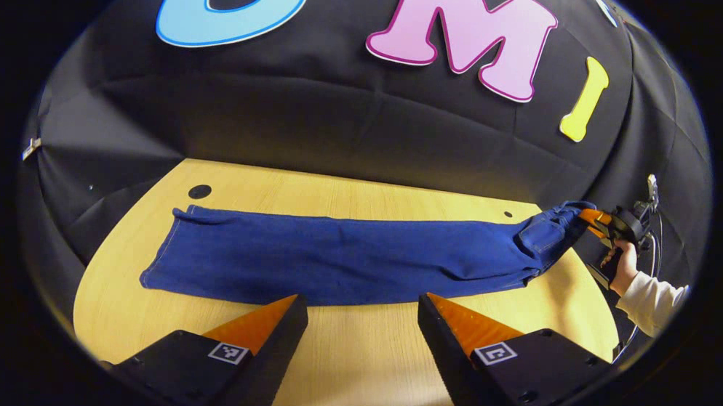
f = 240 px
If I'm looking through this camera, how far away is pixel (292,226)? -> 39.7cm
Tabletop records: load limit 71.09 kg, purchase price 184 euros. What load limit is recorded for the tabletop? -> 71.09 kg
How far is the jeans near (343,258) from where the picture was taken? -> 36.3cm
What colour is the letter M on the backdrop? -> The letter M is pink.
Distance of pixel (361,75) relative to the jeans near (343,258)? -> 34.9cm
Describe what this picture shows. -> A long piece of folded dark blue clothing that looks like trousers lies across a table in front of a black cloth backdrop with big colourful letters, while a hand at the right holds a gripper by one end of it and two orange and black gripper fingers reach in from below.
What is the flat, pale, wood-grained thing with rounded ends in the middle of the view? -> It is a wooden tabletop.
